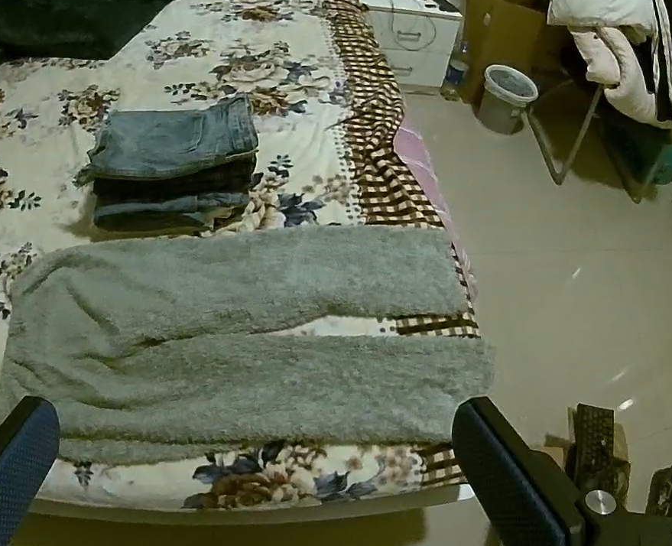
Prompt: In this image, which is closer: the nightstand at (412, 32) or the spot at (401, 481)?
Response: I'd say the spot at (401, 481).

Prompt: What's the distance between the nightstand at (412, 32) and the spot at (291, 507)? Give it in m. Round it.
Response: My estimate is 1.9 meters.

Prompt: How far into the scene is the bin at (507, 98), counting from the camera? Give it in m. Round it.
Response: Looks like 2.0 meters.

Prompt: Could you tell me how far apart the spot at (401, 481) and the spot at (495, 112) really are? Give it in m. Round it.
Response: 1.8 meters or so.

